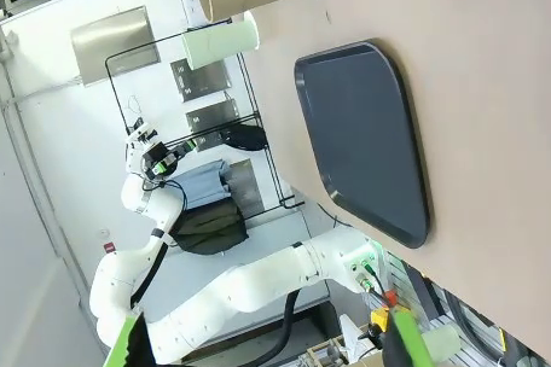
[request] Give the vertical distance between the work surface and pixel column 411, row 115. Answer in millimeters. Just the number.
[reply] 0
